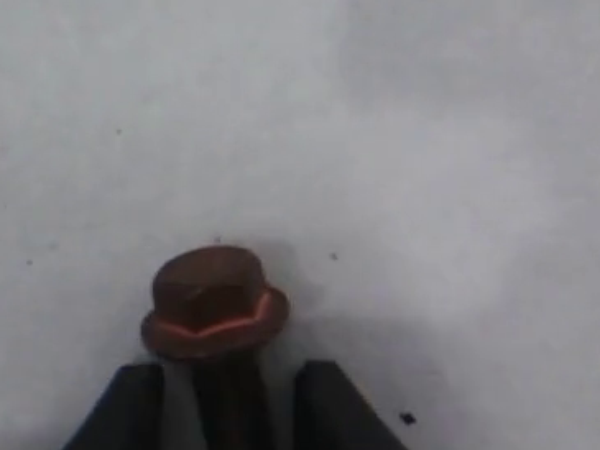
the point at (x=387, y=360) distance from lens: 124 mm
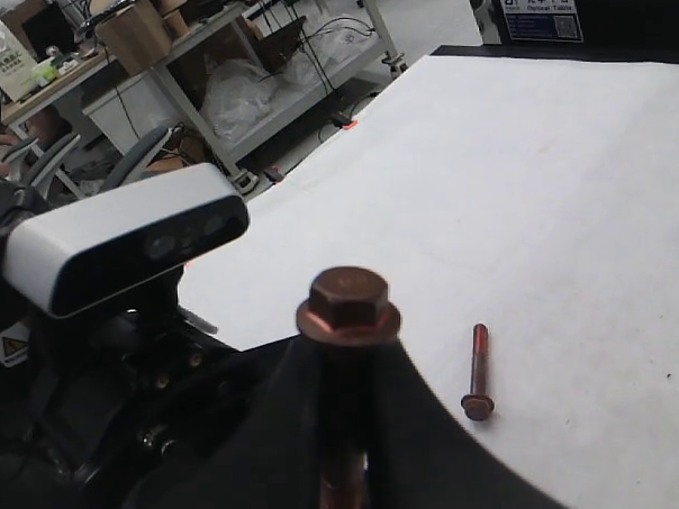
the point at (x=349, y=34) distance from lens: 2471 mm
